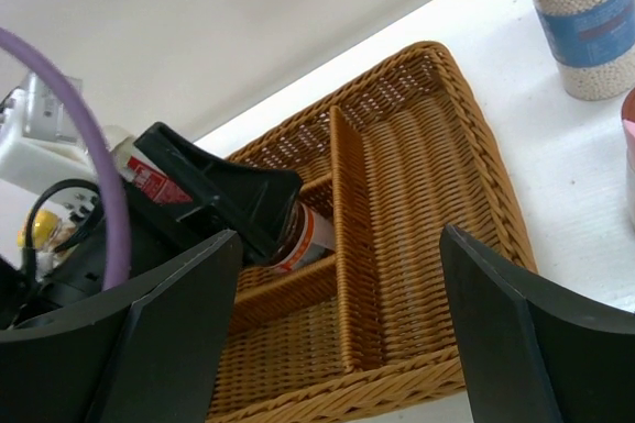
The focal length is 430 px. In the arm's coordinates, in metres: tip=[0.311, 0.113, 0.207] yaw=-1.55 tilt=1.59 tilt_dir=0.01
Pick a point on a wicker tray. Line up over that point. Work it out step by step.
Wicker tray: at (341, 340)
Spot straight below the gripper: (522, 375)
Error right in the image: about -0.091 m
Error up in the image: about 0.023 m
Image right, in the arm's axes = (cos(yaw), sin(yaw)) = (cos(-1.55), sin(-1.55)) = (0.021, -1.000)
Image up, in the arm's axes = (-sin(yaw), cos(yaw)) = (1.000, 0.021)
Move = error right * image right + error up * image up = -0.091 * (0.021, -1.000) + 0.023 * (1.000, 0.021) = (0.021, 0.091) m
Target = tip + move = (0.311, 0.113) + (0.021, 0.091) = (0.332, 0.204) m
Length of the move = sqrt(0.021^2 + 0.091^2) = 0.093 m
Lined up to begin with (within 0.02 m)? 0.093 >= 0.02, so no
